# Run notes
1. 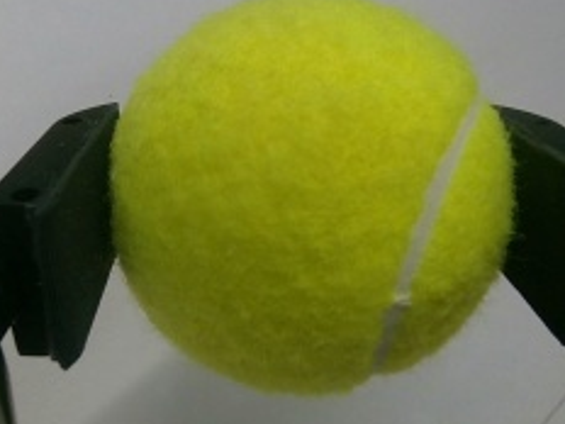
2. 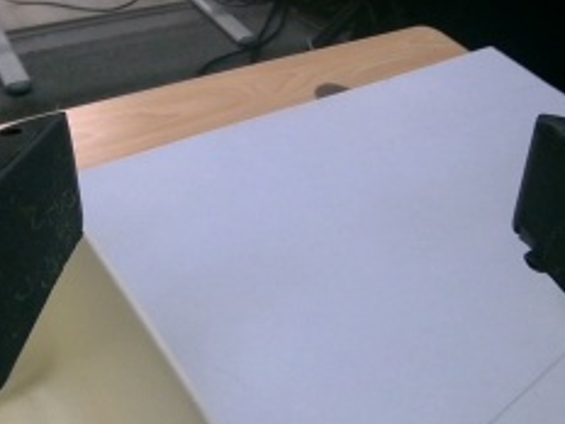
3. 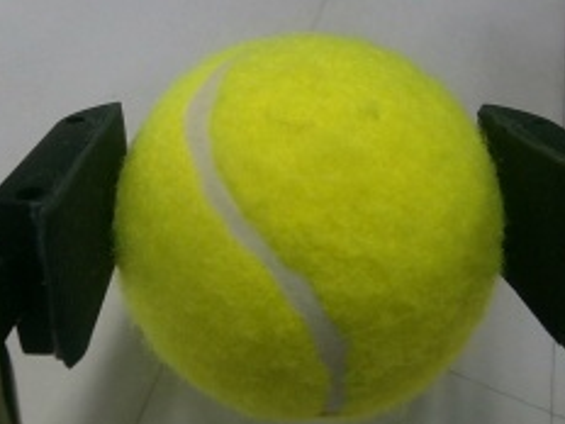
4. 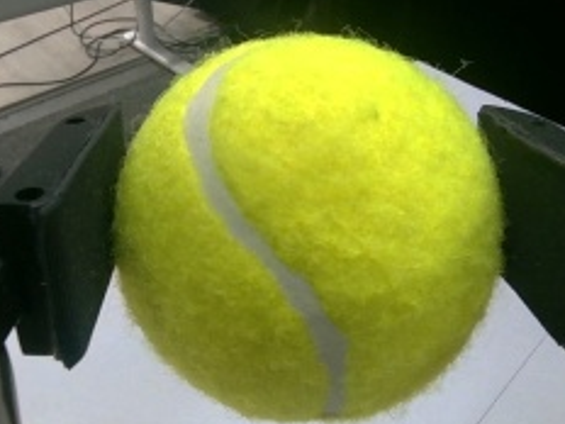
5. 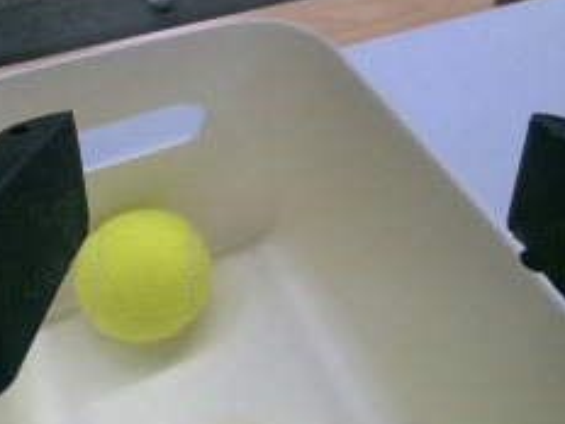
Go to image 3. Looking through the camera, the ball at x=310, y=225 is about 3 inches away.
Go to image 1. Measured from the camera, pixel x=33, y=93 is 8 inches away.
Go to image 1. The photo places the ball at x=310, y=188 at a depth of 3 inches.
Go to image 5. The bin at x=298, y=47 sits 9 inches from the camera.
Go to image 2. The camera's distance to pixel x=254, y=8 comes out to 81 inches.
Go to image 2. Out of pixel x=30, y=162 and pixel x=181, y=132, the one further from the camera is pixel x=181, y=132.
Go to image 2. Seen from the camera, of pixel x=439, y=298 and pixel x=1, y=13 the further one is pixel x=1, y=13.
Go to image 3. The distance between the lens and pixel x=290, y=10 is 7 inches.
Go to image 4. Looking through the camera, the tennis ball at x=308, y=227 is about 3 inches away.
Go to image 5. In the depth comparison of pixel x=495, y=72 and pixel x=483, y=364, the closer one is pixel x=483, y=364.
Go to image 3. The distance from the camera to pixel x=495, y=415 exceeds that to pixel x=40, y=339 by 2 inches.
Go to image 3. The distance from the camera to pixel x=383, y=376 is 3 inches.
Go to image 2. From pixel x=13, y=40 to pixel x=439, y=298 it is 66 inches.
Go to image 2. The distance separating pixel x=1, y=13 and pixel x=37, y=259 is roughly 77 inches.
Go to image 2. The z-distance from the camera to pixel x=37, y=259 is 3 inches.
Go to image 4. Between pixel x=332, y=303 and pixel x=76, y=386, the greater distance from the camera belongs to pixel x=76, y=386.
